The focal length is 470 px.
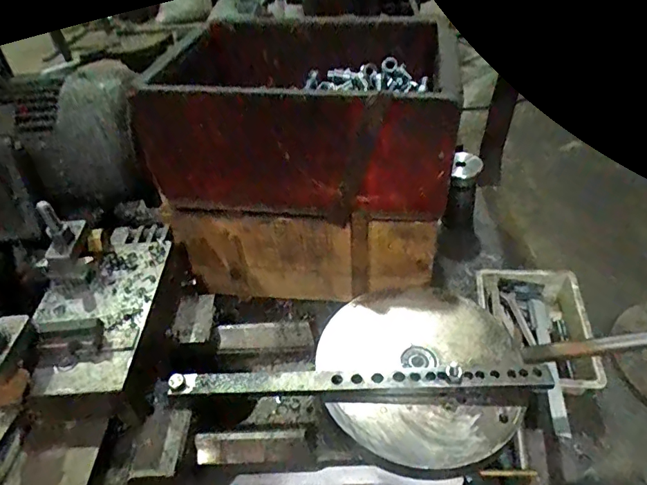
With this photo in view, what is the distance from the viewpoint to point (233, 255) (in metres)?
0.658

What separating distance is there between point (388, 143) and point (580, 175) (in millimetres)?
1986

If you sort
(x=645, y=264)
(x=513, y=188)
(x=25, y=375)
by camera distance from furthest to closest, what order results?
(x=513, y=188) > (x=645, y=264) > (x=25, y=375)

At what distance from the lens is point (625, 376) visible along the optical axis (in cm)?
133.6

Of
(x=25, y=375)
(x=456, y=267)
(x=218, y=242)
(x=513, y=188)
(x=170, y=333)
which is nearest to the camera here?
(x=25, y=375)

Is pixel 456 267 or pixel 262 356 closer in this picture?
pixel 262 356

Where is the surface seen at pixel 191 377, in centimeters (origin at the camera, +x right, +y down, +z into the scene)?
(-12.1, 12.4, 42.8)

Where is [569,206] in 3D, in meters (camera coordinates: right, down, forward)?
(1.076, -0.155, 2.034)

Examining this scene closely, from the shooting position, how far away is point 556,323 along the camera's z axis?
0.604 metres

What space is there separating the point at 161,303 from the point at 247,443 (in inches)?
6.32

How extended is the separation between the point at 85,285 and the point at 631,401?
1436 millimetres

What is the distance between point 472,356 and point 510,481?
14.6cm

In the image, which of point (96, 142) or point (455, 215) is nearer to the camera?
point (96, 142)

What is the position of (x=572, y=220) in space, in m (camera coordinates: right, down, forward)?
(1.056, -0.095, 1.974)

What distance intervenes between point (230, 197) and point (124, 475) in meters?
0.426

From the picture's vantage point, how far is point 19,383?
1.258 feet

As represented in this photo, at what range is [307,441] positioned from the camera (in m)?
0.410

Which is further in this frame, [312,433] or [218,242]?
[218,242]

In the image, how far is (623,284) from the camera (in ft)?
5.235

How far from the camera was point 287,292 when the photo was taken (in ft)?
2.259

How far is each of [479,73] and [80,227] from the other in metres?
0.633

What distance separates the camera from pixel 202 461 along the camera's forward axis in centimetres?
41.1

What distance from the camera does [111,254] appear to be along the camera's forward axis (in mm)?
496
